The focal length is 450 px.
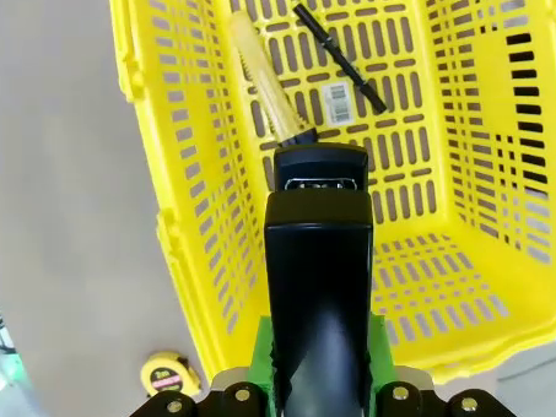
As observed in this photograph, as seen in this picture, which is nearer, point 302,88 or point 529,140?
point 529,140

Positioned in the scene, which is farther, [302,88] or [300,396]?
[302,88]

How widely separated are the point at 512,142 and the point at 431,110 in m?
0.102

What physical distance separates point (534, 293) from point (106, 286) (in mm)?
360

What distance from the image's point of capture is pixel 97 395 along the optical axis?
1.446 feet

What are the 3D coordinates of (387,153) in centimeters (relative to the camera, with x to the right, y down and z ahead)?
(8.6, -4.4, 34.7)

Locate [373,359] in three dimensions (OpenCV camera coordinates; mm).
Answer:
(27, 44, 122)

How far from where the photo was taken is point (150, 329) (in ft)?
1.351

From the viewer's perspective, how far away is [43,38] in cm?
34.9

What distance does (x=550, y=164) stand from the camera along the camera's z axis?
204mm

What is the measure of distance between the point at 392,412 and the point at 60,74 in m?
0.380

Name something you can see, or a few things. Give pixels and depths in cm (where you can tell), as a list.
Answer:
- stapler (317, 304): 12.0 cm
- yellow utility knife (263, 87): 32.4 cm
- slim black pen (339, 57): 32.2 cm
- open basket (169, 256)

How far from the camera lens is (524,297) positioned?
23.7 centimetres

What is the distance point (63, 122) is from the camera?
1.202 feet

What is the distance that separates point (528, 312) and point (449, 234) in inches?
4.76

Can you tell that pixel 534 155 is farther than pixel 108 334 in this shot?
No

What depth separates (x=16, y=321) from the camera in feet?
1.384

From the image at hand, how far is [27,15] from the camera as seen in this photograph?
0.344 metres
